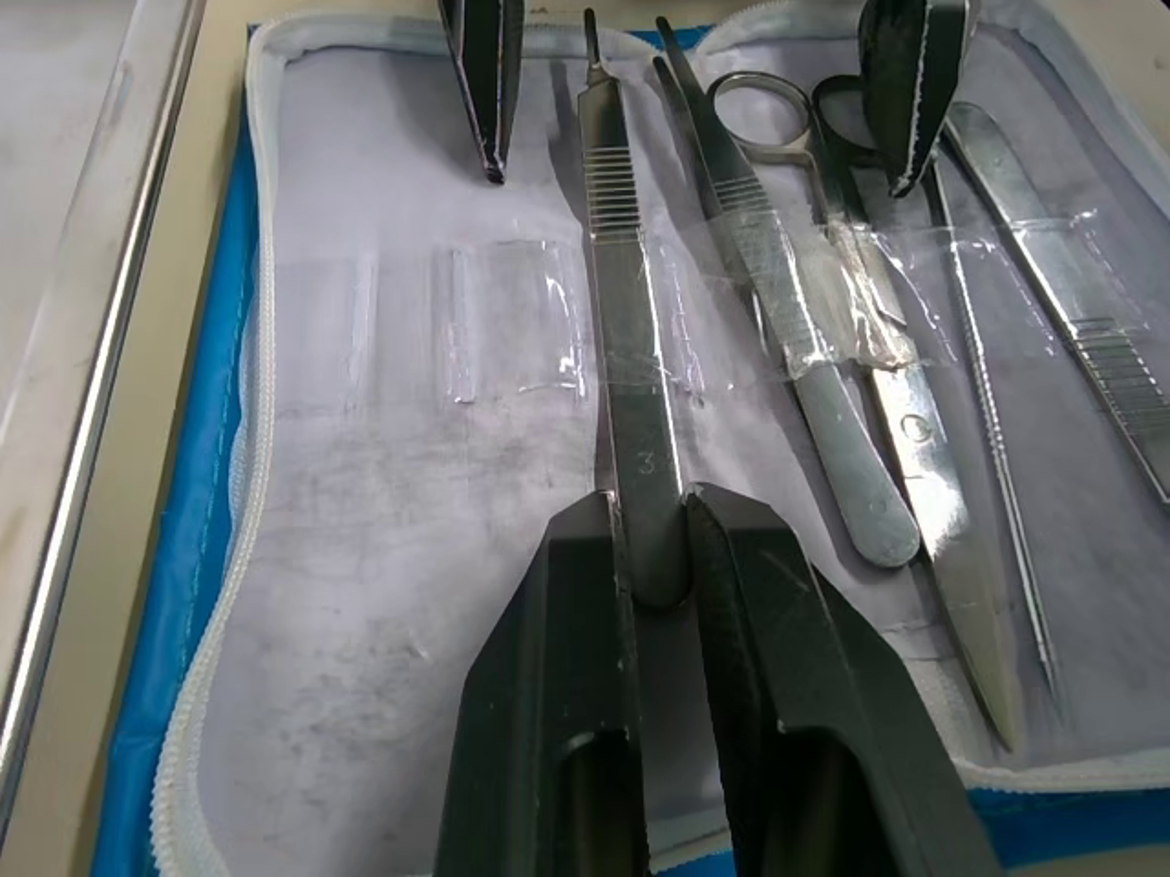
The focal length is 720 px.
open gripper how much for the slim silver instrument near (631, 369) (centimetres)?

1.0 cm

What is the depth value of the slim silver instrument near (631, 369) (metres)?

0.117 m

